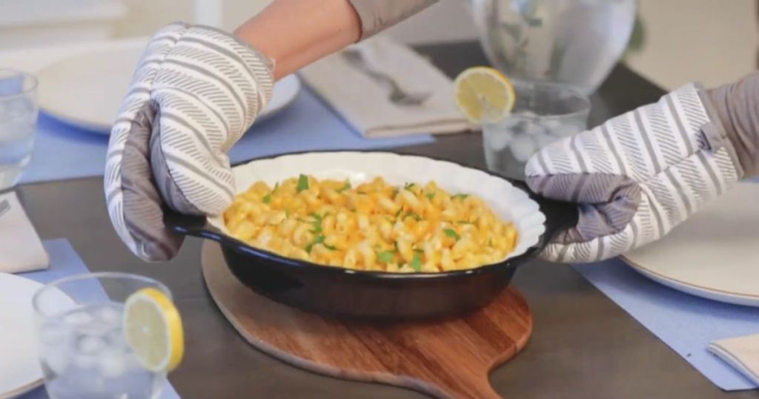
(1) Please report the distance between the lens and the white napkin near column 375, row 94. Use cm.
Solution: 186.5
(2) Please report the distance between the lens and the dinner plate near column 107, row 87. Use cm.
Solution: 183.9
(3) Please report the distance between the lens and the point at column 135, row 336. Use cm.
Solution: 121.4
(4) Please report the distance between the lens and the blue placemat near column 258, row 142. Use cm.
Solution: 174.3
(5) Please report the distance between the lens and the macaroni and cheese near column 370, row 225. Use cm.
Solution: 141.9
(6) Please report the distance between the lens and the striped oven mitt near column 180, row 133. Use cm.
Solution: 136.3
